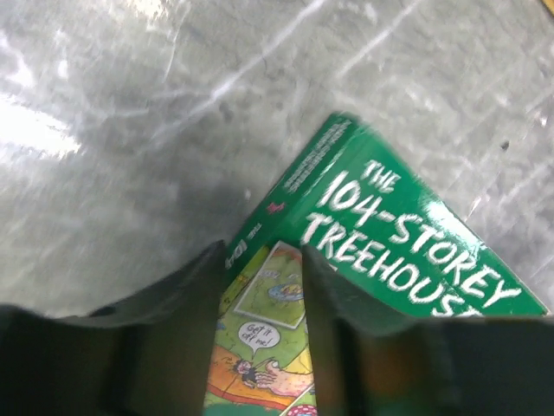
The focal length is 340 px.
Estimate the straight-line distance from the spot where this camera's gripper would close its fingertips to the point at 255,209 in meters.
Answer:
0.024

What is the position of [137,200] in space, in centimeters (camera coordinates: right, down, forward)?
(-5.8, -0.4, 14.2)

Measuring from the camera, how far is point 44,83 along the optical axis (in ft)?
0.377

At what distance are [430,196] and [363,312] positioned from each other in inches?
4.13

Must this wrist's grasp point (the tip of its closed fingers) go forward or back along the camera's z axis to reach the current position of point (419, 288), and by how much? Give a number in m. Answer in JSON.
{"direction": "forward", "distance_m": 0.023}

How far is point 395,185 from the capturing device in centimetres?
15.7

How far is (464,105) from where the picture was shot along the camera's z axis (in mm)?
192

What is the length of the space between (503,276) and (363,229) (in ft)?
0.253

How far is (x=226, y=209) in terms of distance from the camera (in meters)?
0.159

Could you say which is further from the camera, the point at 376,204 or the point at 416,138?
the point at 416,138

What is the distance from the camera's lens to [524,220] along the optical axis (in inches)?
10.19

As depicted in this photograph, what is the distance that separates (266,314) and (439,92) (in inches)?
5.82

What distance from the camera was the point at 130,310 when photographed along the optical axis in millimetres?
75

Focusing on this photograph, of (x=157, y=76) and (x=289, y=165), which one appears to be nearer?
(x=157, y=76)

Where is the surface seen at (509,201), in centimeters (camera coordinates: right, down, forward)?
(16.9, -0.6, 24.3)

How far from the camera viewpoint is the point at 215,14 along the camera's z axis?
0.127 m

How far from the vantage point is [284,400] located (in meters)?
0.186

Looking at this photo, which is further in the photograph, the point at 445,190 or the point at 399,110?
the point at 445,190

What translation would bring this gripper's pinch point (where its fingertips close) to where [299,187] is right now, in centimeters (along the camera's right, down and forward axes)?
(1.7, -2.8, 0.3)

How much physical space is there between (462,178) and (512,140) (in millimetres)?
44

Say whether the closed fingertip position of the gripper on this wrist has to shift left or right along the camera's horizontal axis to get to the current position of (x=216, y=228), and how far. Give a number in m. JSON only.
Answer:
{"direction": "left", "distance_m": 0.022}

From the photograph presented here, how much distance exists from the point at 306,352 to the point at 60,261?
113 millimetres

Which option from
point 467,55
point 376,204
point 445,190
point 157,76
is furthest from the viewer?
point 445,190

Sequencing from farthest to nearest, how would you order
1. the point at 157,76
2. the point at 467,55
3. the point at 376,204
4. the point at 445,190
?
the point at 445,190, the point at 467,55, the point at 376,204, the point at 157,76

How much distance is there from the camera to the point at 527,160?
0.233m

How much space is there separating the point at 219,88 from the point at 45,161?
71mm

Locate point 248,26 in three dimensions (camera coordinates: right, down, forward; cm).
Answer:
(-1.1, -7.3, 13.3)
